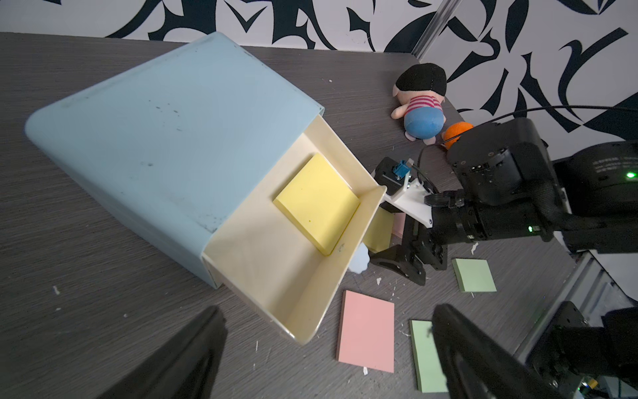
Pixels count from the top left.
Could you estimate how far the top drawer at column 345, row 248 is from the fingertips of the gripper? about 12.1 cm
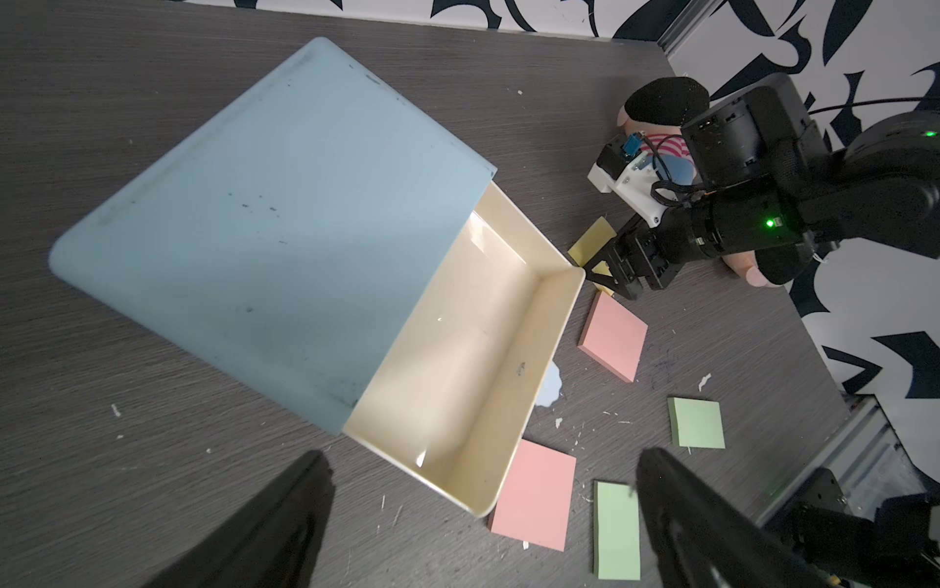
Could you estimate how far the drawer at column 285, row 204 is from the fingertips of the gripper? about 14.2 cm
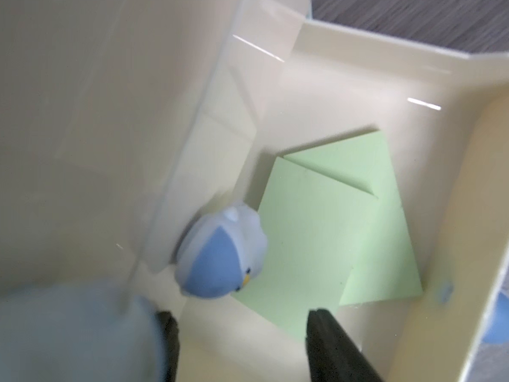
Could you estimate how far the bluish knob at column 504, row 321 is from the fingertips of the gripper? about 10.2 cm
